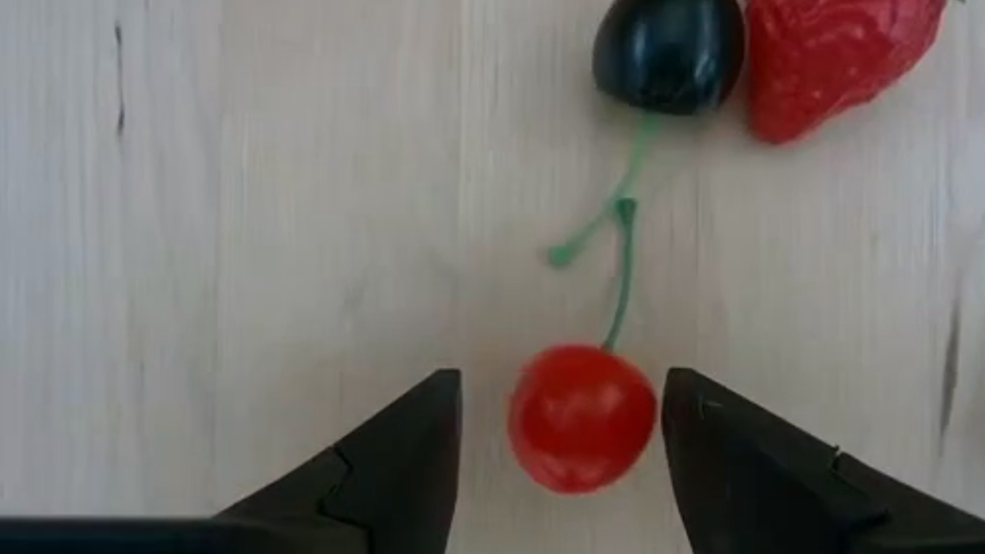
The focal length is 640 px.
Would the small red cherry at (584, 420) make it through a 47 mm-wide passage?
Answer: Yes
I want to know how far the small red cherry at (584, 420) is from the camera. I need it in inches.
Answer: 4.1 in
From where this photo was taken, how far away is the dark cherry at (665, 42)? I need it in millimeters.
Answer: 107 mm
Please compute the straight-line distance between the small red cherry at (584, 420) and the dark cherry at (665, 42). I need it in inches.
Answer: 2.5 in
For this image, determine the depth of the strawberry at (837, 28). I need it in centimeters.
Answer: 10.1 cm
